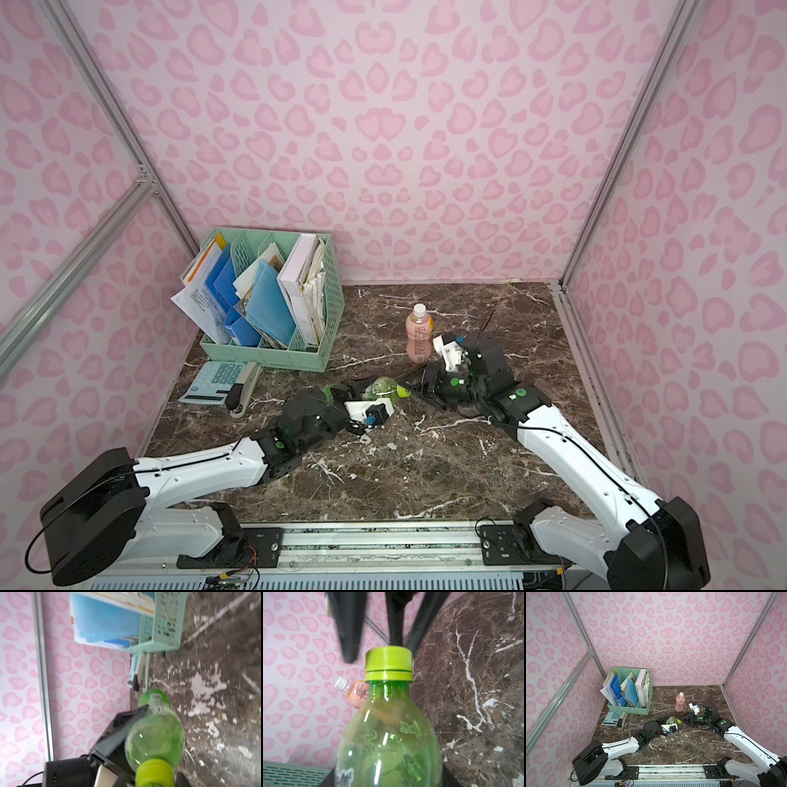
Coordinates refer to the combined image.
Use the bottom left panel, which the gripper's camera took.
depth reading for the yellow-green cap seen at (155, 785) ... 0.086 metres
